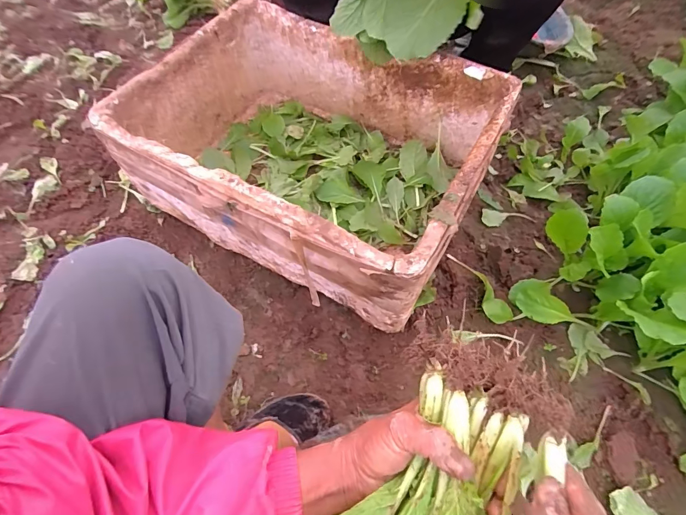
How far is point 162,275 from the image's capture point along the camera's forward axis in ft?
0.99

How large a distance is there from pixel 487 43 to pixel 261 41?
0.48 meters

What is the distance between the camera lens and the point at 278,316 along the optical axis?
69.5cm

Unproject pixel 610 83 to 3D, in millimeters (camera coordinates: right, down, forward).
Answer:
(741, -482, 1025)

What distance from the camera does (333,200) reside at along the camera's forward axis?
748 mm

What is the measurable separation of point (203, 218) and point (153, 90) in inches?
9.48

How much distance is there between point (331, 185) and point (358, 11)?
0.31m

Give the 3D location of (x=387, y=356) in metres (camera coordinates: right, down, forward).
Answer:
(0.077, 0.168, 0.666)

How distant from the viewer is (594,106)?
1.01 metres

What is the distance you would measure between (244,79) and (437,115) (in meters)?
0.44

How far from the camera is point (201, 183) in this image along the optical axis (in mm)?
534

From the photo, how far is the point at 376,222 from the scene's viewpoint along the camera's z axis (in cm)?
73.9

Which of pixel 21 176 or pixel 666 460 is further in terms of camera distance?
pixel 21 176

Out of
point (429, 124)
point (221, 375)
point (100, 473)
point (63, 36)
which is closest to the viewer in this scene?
point (100, 473)

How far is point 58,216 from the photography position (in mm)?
769

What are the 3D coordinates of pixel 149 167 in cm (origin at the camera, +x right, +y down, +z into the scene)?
(-29.7, -14.0, 57.4)

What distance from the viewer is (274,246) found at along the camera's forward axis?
22.42 inches

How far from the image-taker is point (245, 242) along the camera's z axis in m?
0.65

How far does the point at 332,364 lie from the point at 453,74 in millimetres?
556

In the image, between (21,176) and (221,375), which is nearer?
(221,375)

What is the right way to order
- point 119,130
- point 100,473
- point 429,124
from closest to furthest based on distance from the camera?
1. point 100,473
2. point 119,130
3. point 429,124

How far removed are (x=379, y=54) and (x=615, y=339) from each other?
651mm

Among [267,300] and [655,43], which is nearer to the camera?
[267,300]
